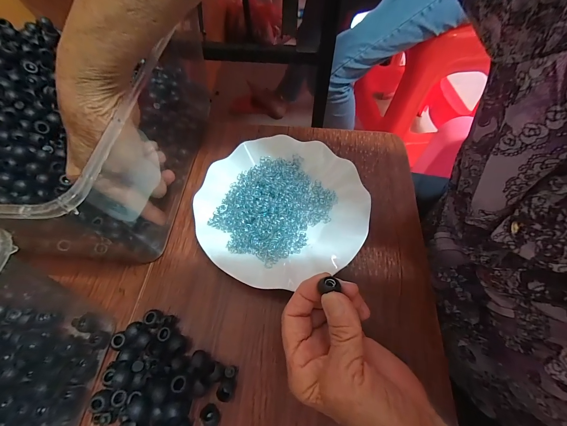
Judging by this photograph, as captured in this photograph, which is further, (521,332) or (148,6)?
(521,332)

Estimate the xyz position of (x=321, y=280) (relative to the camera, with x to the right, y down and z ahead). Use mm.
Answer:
(27, 48, 181)

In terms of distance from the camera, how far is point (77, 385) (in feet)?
0.683

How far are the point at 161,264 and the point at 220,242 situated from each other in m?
0.072

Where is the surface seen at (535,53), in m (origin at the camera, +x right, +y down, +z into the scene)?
(0.127, -0.080, 0.128)

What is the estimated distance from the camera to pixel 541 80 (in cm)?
12.8

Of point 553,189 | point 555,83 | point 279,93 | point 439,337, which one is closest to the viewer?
point 555,83

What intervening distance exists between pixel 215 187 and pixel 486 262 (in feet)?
0.899

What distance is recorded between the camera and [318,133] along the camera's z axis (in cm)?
36.0

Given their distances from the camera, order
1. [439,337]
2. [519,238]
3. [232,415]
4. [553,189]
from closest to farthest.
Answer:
[553,189]
[519,238]
[232,415]
[439,337]

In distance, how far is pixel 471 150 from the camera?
0.652ft

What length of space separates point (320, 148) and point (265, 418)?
274mm

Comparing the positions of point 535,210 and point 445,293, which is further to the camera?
point 445,293

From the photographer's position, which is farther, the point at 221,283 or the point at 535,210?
the point at 221,283

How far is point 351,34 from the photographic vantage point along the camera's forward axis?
0.576 m

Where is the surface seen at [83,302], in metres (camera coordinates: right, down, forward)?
(-0.196, 0.088, 0.250)

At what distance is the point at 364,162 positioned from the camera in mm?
332

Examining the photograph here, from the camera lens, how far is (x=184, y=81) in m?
0.344

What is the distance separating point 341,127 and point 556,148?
0.687m

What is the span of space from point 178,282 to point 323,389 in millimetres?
172

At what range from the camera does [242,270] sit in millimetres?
244

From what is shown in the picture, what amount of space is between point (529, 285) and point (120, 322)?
338mm

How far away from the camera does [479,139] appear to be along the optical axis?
188 mm
